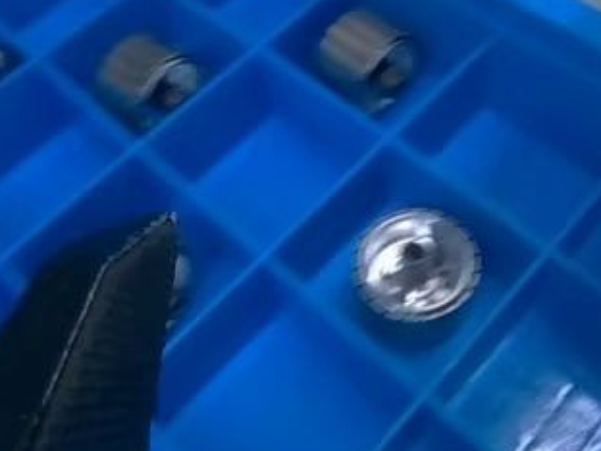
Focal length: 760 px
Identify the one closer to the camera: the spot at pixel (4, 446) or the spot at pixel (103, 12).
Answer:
The spot at pixel (4, 446).
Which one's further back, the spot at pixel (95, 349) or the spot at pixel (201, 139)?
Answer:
The spot at pixel (201, 139).
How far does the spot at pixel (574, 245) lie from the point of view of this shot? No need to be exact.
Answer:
21 cm.
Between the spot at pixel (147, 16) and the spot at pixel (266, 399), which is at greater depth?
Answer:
The spot at pixel (147, 16).
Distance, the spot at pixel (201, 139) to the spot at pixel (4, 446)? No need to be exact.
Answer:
19 cm.
